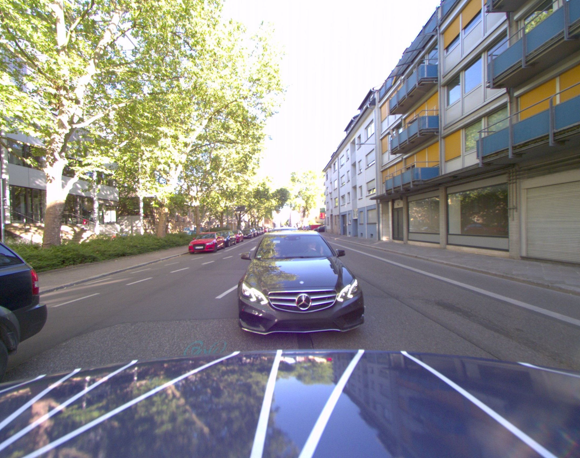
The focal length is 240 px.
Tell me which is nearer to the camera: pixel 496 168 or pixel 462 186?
pixel 496 168

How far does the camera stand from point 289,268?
425cm

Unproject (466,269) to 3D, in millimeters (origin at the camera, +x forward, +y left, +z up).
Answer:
(8832, -6227, -1427)

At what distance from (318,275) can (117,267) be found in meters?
10.9

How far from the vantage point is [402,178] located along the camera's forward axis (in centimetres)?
1476

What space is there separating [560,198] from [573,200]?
36 centimetres

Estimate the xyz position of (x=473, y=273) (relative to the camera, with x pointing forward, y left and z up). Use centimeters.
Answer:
(838, -611, -150)

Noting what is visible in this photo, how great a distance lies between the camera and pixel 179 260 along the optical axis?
1383 cm

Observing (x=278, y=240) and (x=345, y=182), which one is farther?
(x=345, y=182)

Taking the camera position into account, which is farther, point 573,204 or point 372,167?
point 372,167

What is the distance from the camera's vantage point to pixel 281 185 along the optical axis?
57704 mm

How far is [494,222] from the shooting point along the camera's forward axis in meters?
17.3

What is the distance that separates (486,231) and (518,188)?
981cm

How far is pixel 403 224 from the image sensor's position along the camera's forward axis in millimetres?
17859

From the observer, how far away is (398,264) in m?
10.4

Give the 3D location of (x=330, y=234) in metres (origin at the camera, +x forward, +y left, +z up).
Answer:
(39.63, -6.40, -0.92)

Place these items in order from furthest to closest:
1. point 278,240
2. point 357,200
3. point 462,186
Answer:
point 357,200 → point 462,186 → point 278,240

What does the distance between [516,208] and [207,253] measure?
1653 centimetres

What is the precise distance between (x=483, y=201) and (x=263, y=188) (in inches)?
1027

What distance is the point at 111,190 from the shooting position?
96.6 ft

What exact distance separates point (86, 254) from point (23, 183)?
16.3 meters

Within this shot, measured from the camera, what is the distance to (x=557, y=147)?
6.79m

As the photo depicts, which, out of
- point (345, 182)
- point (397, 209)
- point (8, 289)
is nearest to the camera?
point (8, 289)
